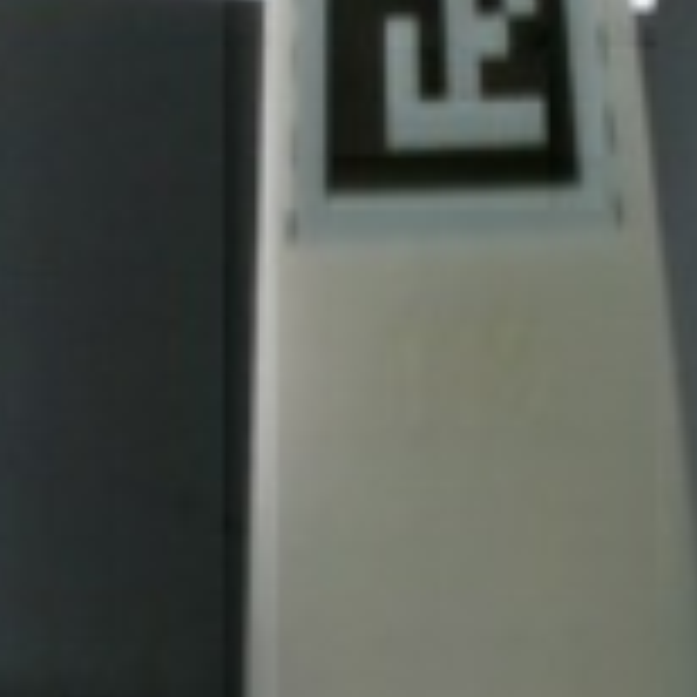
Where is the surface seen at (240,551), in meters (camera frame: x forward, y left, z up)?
(0.338, 0.034, -0.036)

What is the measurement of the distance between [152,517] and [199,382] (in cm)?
4.6

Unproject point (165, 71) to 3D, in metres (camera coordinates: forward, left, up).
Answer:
(0.239, 0.041, 0.035)

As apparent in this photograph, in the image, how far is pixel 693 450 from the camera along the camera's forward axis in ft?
0.984

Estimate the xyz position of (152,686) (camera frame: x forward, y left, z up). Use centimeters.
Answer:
(38.5, 6.9, -6.7)

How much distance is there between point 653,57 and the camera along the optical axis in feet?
0.754

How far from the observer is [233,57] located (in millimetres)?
236

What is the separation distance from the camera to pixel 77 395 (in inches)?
11.84

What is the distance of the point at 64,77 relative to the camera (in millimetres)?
242

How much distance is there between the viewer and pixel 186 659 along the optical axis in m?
0.375

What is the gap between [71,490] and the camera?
12.80 inches

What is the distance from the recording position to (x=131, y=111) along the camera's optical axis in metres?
0.246

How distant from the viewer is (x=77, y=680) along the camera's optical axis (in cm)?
38.5
